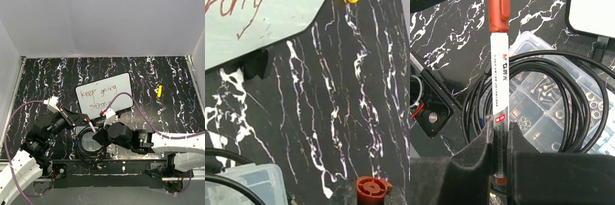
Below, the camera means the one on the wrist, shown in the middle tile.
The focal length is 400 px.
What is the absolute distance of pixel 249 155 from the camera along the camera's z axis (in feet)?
1.240

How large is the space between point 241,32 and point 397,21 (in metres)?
0.496

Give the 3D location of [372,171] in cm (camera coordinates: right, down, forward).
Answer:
(9.3, 9.9, 55.6)

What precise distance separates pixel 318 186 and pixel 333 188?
0.031 metres

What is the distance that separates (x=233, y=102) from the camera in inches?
14.82

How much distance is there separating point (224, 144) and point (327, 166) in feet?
0.513

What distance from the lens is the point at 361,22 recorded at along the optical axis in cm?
62.9

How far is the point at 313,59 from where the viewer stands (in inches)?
19.54

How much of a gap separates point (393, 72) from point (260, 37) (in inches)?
14.90

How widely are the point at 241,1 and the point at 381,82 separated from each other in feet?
1.277

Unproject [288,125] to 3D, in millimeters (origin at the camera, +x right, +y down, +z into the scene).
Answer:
(-18, 25, 431)

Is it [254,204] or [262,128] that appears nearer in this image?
[254,204]

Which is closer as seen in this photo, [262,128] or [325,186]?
[262,128]

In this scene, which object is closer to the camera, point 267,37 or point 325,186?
point 267,37

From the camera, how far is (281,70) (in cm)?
44.3

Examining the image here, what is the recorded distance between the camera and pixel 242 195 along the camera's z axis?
28.6cm

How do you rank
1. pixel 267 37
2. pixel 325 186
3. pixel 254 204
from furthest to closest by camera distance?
pixel 325 186 → pixel 267 37 → pixel 254 204

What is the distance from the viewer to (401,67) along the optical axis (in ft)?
2.398

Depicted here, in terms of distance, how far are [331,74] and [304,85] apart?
6.6 cm

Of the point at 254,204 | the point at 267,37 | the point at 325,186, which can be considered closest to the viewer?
the point at 254,204

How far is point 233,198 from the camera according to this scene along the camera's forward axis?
11.18 inches

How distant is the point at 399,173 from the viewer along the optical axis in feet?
2.080

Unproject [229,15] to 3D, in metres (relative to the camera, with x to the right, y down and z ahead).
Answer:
(-0.052, -0.060, 0.295)
